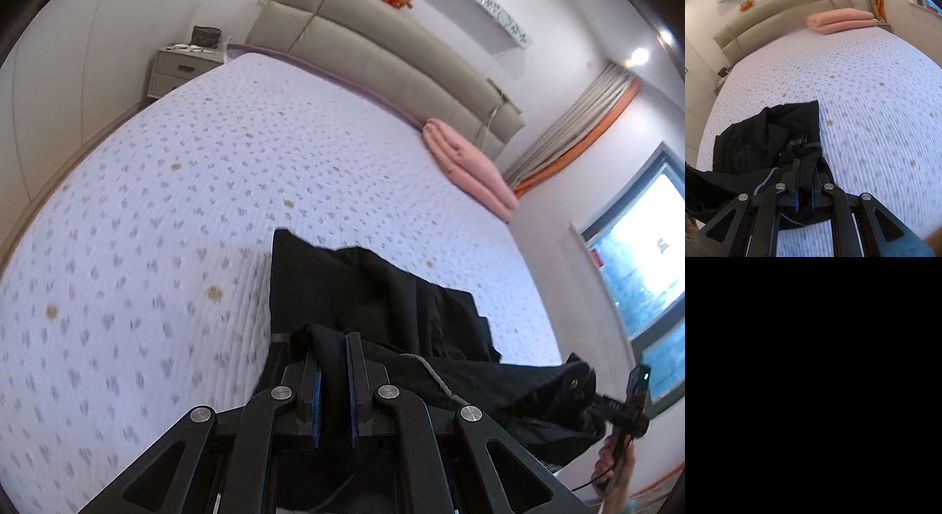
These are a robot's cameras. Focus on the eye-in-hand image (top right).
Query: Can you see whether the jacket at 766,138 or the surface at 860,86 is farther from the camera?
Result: surface at 860,86
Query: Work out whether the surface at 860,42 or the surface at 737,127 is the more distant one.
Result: surface at 860,42
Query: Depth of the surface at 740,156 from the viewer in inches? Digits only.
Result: 11.7
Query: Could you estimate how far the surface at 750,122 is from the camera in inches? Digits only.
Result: 13.3
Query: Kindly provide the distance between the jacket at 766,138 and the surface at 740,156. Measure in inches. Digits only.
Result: 3.8
